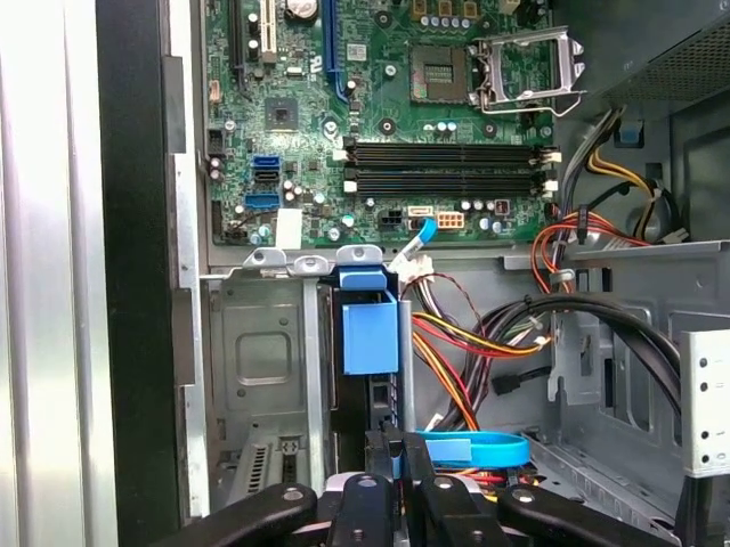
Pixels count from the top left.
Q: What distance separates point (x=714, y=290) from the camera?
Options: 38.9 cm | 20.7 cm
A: 20.7 cm
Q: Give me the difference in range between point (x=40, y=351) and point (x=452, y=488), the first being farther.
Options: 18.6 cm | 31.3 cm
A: 18.6 cm
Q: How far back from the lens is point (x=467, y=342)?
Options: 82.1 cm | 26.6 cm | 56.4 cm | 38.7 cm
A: 26.6 cm
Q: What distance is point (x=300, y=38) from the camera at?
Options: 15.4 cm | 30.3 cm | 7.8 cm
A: 30.3 cm
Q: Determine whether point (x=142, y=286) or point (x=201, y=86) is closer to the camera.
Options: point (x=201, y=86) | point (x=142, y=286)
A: point (x=142, y=286)
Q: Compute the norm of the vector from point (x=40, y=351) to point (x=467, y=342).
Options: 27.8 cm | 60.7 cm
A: 27.8 cm
